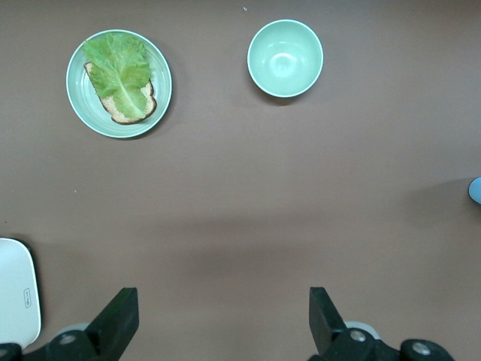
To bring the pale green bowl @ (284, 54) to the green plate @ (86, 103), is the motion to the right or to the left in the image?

left

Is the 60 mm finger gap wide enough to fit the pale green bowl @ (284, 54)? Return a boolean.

false

